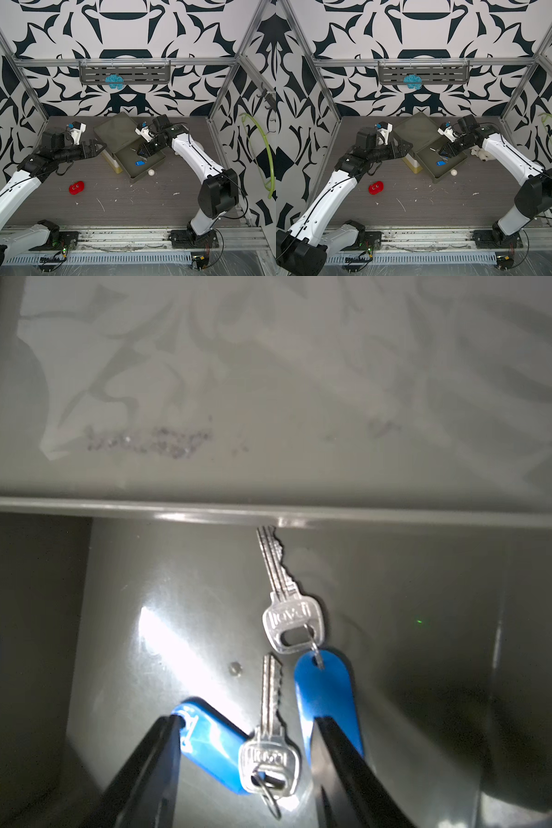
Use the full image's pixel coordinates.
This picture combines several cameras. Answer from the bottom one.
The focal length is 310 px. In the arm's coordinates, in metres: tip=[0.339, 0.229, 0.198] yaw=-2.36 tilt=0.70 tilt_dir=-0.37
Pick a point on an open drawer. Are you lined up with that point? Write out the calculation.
Open drawer: pixel (24, 635)
Spot straight below the gripper: (280, 699)
Gap right in the picture ≈ -0.112 m
Gap up in the picture ≈ 0.022 m
Picture right, in the arm's axes = (cos(yaw), sin(yaw)) = (cos(-2.36), sin(-2.36)) = (-0.710, -0.704)
Picture up, in the arm's axes = (-sin(yaw), cos(yaw)) = (0.704, -0.710)
Move = gap right * picture right + gap up * picture up = -0.112 * (-0.710, -0.704) + 0.022 * (0.704, -0.710) = (0.095, 0.063) m
Target = tip + move = (0.339, 0.229) + (0.095, 0.063) = (0.434, 0.292) m
Length of the move = sqrt(0.095^2 + 0.063^2) = 0.114 m
Lined up (within 0.02 m)? 0.114 >= 0.02, so no
